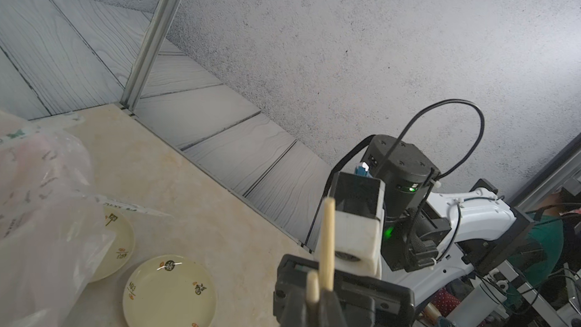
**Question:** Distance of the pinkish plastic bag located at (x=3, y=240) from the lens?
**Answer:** The distance from the camera to the pinkish plastic bag comes out to 192 millimetres.

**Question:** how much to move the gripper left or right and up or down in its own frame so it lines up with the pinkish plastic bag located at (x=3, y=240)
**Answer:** The in-plane displacement from the gripper axis to the pinkish plastic bag located at (x=3, y=240) amounts to 207 millimetres to the left and 57 millimetres down.

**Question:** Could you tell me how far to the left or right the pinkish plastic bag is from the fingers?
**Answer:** Centering the tool tip on the pinkish plastic bag calls for a sideways translation of 207 millimetres to the left.

